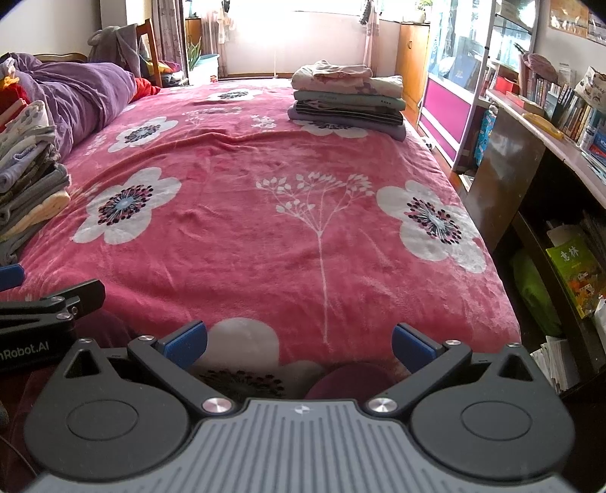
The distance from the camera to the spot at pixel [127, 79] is 83.4 cm.
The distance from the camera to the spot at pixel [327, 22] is 259.2 cm.
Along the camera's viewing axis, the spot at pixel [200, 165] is 56.2 cm out.
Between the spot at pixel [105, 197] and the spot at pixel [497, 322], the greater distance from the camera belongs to the spot at pixel [105, 197].
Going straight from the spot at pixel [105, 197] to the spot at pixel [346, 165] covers 53.0 cm.
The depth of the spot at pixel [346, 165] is 56.4 cm.
